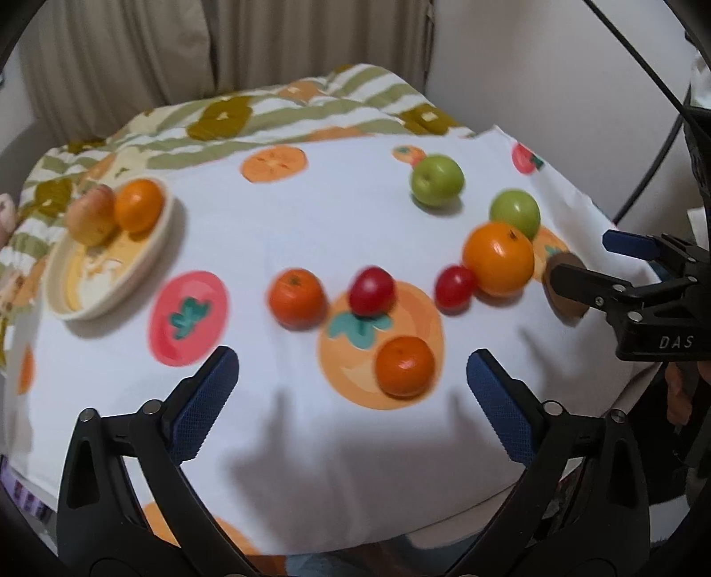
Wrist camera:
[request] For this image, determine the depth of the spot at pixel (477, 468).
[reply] around 0.126 metres
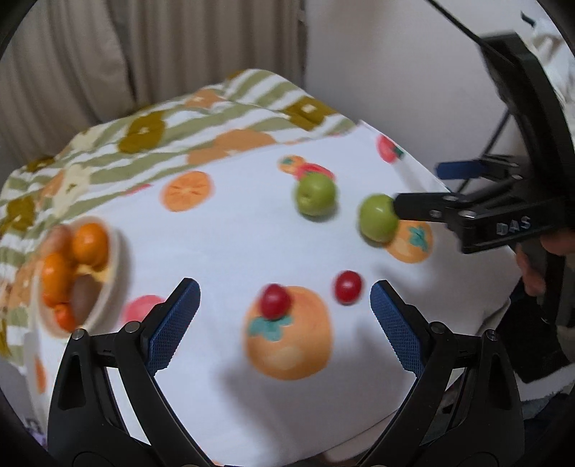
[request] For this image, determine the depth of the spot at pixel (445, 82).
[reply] around 0.477 metres
